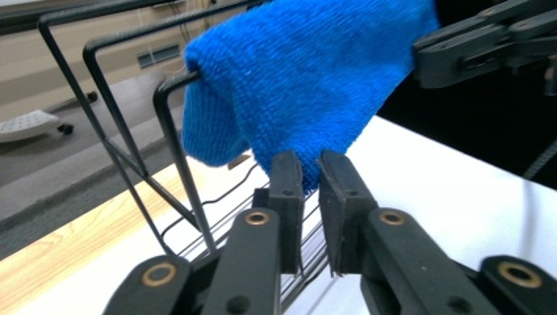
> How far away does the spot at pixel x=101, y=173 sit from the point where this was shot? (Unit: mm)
About 1287 millimeters
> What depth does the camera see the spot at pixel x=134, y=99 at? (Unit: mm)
About 1773 millimeters
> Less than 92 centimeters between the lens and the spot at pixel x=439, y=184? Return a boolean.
True
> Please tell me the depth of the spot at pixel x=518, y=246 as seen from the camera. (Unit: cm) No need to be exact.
About 34 centimeters
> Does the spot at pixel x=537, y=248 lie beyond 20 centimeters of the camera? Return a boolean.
True
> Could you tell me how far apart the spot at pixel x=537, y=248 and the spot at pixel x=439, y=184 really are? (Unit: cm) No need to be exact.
About 13 centimeters
